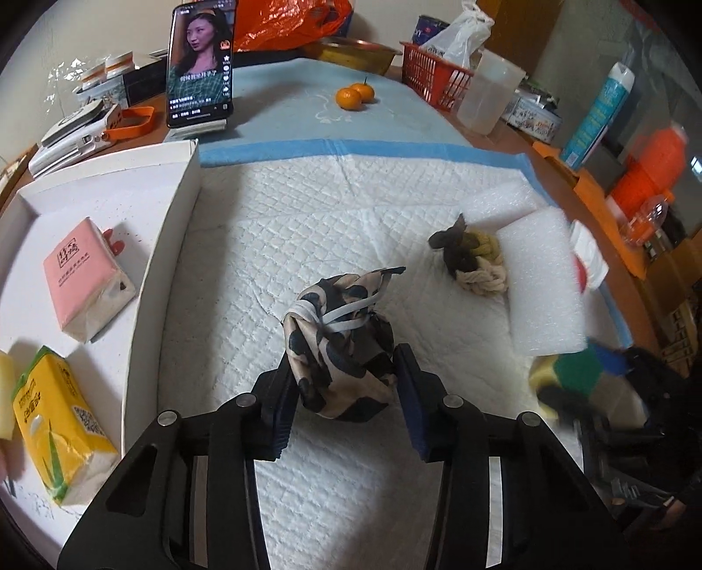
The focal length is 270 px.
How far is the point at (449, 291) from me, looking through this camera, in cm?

Close to 17.0 cm.

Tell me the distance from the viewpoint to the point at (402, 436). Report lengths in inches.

The depth is 4.6 in.

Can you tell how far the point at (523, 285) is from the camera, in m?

About 0.144 m from the camera.

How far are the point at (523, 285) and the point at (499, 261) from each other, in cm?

Estimated: 2.6 cm.

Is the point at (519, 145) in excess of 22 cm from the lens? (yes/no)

yes

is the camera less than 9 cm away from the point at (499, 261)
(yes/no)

no

